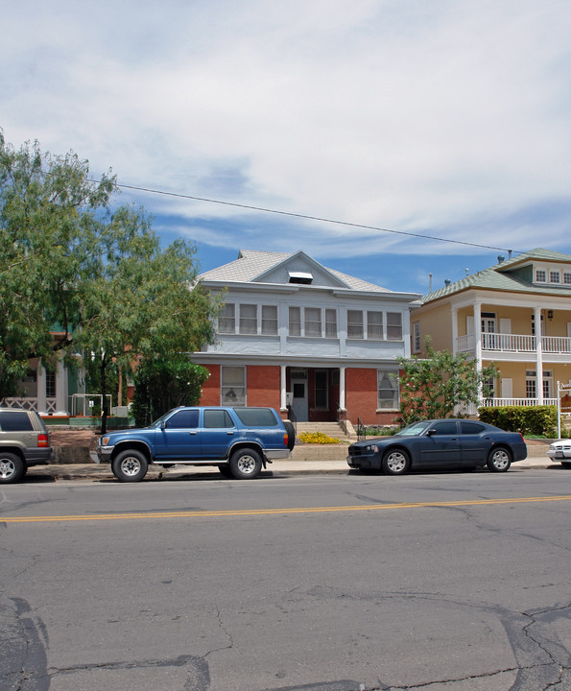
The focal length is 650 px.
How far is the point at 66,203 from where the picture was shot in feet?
62.1

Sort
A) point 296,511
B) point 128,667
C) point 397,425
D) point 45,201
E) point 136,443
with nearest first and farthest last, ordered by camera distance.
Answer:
point 128,667 → point 296,511 → point 136,443 → point 45,201 → point 397,425

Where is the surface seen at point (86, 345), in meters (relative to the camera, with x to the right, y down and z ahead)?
(-5.28, 0.01, 17.20)

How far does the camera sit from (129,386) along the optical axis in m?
29.0

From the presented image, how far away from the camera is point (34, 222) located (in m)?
16.9

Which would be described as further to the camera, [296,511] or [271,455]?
[271,455]

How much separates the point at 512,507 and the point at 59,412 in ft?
76.0

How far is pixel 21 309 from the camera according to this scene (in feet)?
53.4

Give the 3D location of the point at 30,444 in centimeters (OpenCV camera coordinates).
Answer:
(-582, 227, 1477)

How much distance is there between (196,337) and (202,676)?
1779 centimetres

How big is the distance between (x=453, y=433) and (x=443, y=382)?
10.2 m

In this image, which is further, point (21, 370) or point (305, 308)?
point (305, 308)

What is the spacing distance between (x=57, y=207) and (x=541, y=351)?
2514 centimetres

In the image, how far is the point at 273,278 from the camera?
29.8m

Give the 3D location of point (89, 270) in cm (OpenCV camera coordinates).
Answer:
(-555, -213, 1834)

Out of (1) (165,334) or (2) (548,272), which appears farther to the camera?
(2) (548,272)

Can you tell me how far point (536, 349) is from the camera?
109ft

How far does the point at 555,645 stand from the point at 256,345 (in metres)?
24.6

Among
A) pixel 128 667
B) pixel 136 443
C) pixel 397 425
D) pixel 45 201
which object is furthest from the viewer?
pixel 397 425

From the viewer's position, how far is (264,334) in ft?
95.9

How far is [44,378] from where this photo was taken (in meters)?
29.7

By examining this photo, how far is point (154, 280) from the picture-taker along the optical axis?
60.4 feet

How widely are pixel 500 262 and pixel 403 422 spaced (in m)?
19.0
